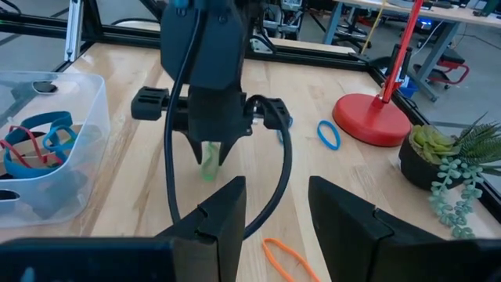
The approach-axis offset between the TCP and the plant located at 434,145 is 23.4 cm.
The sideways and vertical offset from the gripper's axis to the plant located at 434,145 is 24.6 cm to the right and 7.3 cm down.
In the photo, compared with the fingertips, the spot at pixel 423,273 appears lower.
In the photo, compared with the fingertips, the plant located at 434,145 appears higher.
